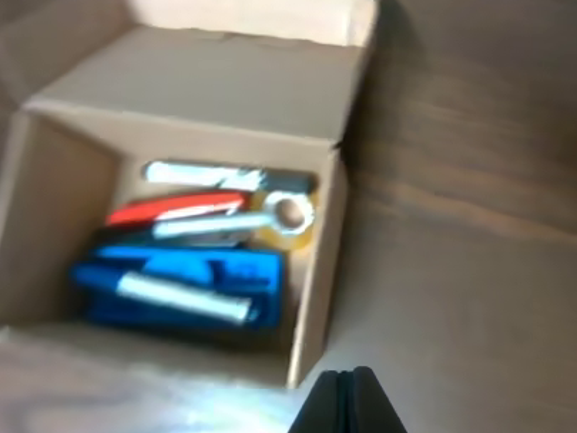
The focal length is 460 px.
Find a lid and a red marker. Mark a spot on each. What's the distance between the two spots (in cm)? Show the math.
Lid: at (257, 71), depth ≈ 31.0 cm
Red marker: at (215, 201), depth ≈ 33.5 cm
Offset in the image plane ≈ 9.2 cm
Depth offset = 33.5 - 31.0 = 2.5 cm
Straight-line distance = √(offset in the image plane² + depth offset²) = √(9.2² + 2.5²) = 9.5 cm
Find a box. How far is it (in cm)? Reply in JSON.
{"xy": [161, 69], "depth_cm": 30.8}
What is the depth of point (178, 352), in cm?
29.4
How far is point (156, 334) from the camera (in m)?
0.328
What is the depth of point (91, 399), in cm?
35.2
